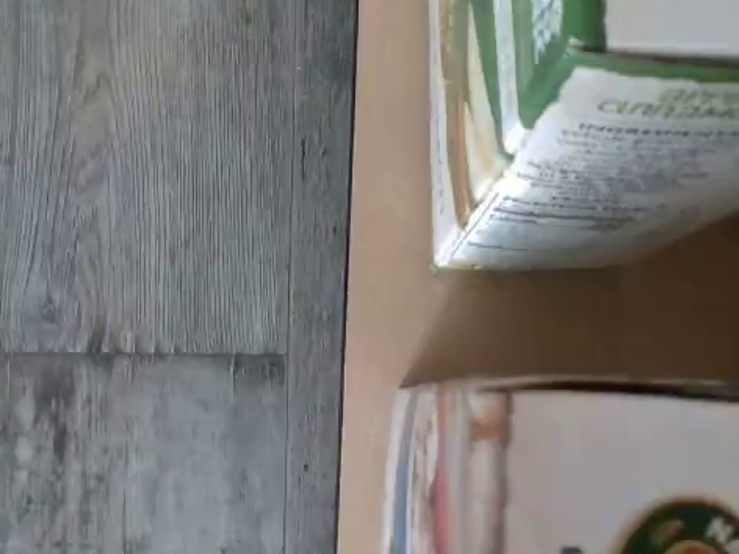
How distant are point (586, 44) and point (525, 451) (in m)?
0.051

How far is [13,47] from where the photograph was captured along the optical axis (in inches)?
16.48

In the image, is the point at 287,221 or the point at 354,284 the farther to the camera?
the point at 287,221

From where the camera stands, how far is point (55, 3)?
1.381 feet

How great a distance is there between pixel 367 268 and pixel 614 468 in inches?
8.40

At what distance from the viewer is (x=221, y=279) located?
40.2cm

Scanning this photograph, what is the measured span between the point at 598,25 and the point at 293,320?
0.952ft

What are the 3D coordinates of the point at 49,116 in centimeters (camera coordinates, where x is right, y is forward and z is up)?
(-13.7, 41.4, 6.9)

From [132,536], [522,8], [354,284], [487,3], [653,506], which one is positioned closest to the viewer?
[653,506]

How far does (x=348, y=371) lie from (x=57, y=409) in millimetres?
146

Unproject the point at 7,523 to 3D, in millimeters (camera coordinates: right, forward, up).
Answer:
(-148, 389, -101)

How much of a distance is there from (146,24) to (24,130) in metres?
0.070

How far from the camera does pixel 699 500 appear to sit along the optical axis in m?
0.113

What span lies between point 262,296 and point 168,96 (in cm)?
9.7

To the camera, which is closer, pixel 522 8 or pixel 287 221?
pixel 522 8

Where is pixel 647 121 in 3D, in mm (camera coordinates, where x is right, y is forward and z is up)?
(41, 141, 23)

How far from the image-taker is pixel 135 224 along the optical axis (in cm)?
40.6

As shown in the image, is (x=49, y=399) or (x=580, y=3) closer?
(x=580, y=3)

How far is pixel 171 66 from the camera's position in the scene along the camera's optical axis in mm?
416

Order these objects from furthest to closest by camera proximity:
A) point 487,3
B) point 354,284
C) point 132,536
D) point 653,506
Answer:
point 132,536, point 354,284, point 487,3, point 653,506

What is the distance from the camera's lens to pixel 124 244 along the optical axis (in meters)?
0.405

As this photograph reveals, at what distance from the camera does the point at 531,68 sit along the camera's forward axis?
140 millimetres

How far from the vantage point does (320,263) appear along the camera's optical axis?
0.402 m
